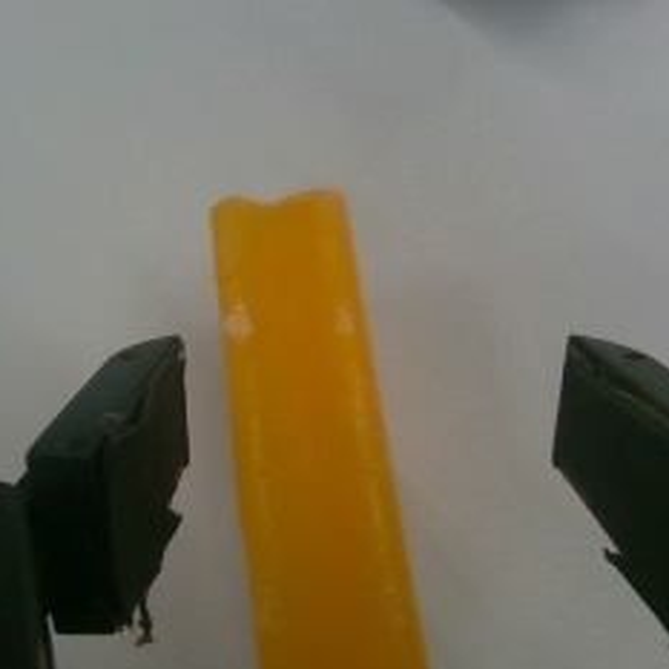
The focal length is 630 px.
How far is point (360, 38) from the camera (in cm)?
21.6
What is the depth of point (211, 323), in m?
0.190
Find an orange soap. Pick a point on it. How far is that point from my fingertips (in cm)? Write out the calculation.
Where the fingertips would meet: pixel (369, 380), depth ≈ 11.2 cm
Orange soap: pixel (337, 618), depth ≈ 10.5 cm
Forward = object depth - fingertip depth = 10.5 - 11.2 = -0.7 cm
Right of the fingertips ≈ -0.6 cm
Down from the fingertips ≈ 4.0 cm
Total distance = √(forward² + right² + down²) = √((-0.7)² + (-0.6)² + 4.0²) = 4.1 cm
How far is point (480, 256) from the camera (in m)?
0.193
